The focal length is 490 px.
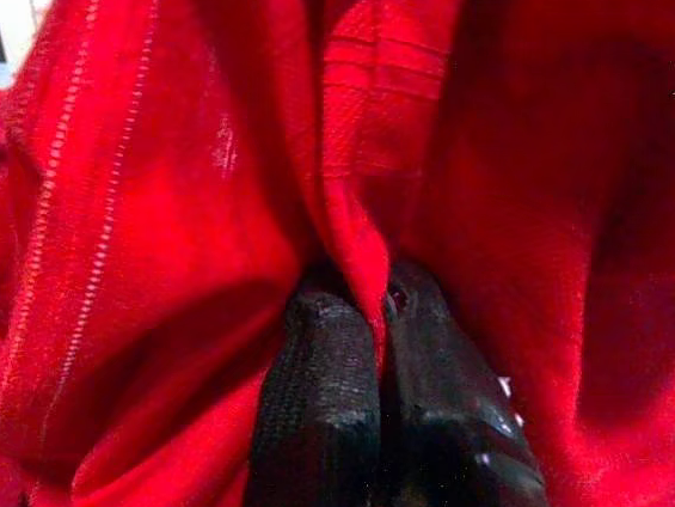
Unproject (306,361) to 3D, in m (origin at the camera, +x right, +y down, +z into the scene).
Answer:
(-0.004, 0.014, 0.062)

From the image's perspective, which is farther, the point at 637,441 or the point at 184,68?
the point at 637,441

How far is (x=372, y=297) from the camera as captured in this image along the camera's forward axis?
7.1cm

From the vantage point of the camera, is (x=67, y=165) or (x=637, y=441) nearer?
(x=67, y=165)

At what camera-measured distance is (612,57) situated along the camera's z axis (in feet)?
0.213

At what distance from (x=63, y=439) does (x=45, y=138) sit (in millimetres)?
51

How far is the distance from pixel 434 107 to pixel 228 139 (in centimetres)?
3.1

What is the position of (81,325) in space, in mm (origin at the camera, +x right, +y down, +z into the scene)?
(-36, 10, 68)

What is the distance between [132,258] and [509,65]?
2.39 inches

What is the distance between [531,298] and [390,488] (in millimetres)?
37

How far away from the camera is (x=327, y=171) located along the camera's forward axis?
71 millimetres

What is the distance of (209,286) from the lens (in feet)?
0.249

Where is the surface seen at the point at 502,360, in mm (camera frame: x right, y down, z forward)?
(27, 18, 81)

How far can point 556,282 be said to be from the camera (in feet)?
0.250

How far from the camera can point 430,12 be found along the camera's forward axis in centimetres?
7.0

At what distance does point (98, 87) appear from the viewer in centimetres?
6.2

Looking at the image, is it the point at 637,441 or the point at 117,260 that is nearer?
the point at 117,260

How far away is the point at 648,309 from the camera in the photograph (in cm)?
8.2

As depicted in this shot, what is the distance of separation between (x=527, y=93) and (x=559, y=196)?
0.053 feet

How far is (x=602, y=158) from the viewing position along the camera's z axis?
0.232 feet

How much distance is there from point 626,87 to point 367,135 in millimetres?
36
